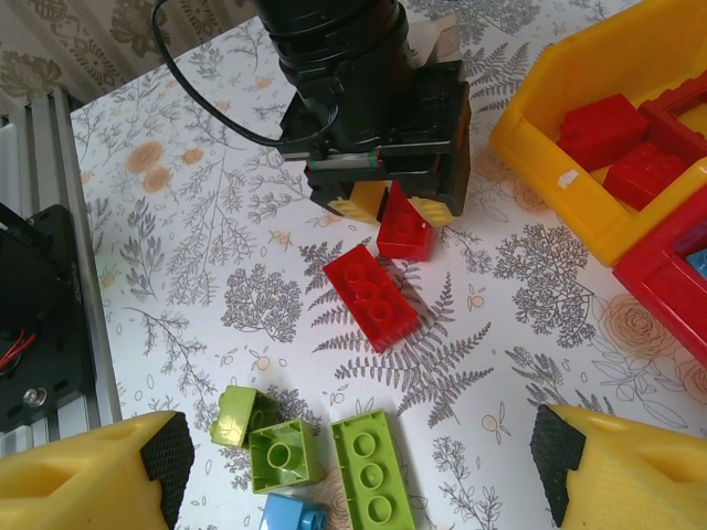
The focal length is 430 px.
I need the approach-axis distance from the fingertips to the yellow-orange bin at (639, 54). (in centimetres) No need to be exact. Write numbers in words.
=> Twenty-four centimetres.
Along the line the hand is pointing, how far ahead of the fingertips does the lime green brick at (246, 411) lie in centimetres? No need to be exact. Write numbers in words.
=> Eleven centimetres.
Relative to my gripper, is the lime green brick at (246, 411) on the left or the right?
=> Left.
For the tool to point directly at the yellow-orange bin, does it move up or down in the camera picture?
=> Up.
